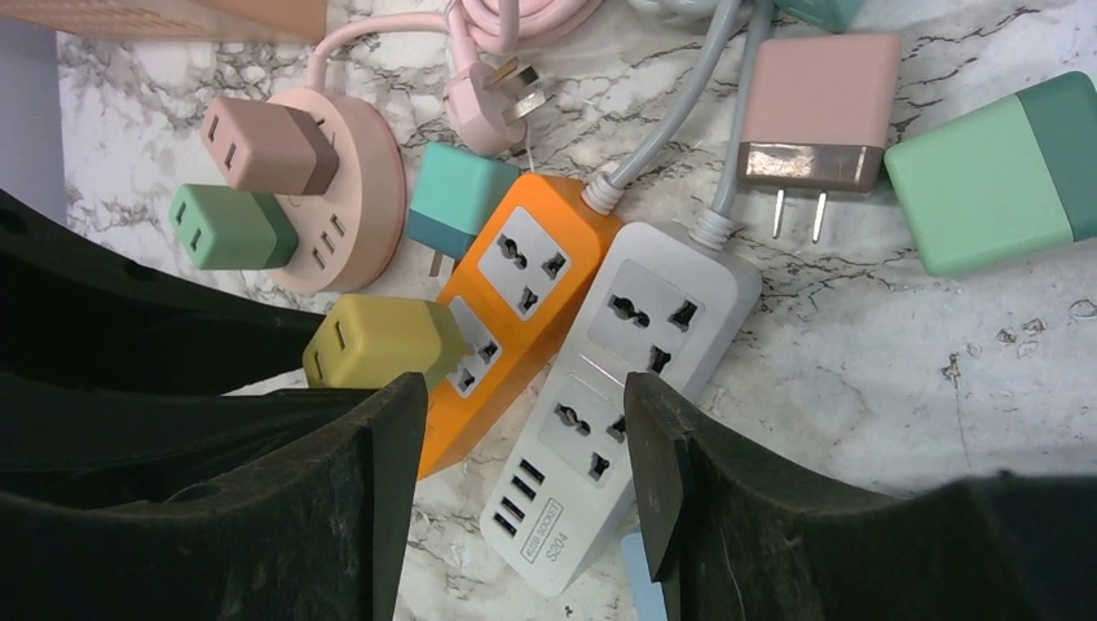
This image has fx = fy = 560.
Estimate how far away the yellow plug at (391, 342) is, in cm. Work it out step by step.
Physical size ~ 5.4 cm
Endpoints: (309, 342), (463, 342)
Size in the image = 463 - 309 = 154 px
Distance from the camera = focal length * physical size / size in the image = 560 * 5.4 / 154 = 19.6 cm
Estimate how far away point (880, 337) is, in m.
0.19
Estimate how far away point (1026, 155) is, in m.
0.14
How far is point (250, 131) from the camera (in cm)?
24.3
